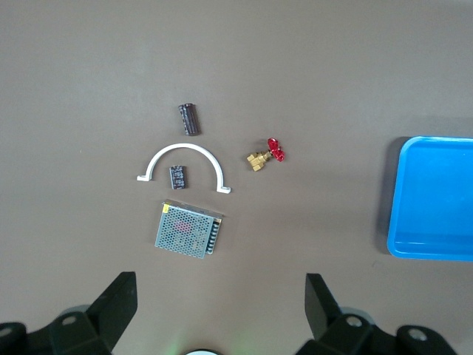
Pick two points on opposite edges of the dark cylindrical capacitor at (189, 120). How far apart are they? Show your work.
True size ≈ 6.7 cm
Endpoints: (185, 104), (194, 136)
Size in pixels = √((194 − 185)² + (136 − 104)²) = 33 px
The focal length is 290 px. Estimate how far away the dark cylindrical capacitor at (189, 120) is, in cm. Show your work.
Distance from the camera = focal length × true size ÷ size in pixels = 290 × 6.7 ÷ 33 = 58.9 cm
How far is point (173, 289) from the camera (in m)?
0.675
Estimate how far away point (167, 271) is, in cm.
66.8
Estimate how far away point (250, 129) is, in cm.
60.7
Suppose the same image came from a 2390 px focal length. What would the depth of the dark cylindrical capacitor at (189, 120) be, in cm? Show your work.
Distance from the camera = focal length × true size ÷ size in pixels = 2390 × 6.7 ÷ 33 = 485.2 cm
